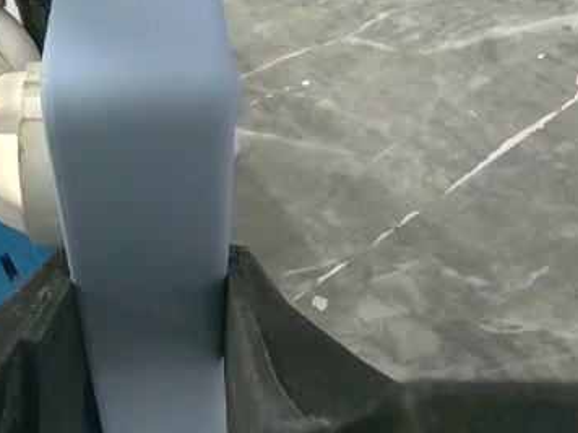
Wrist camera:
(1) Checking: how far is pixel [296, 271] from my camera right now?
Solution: Roughly 330 millimeters.
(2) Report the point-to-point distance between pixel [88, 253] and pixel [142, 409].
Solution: Roughly 41 millimeters.
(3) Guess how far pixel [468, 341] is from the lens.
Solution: Roughly 297 millimeters.
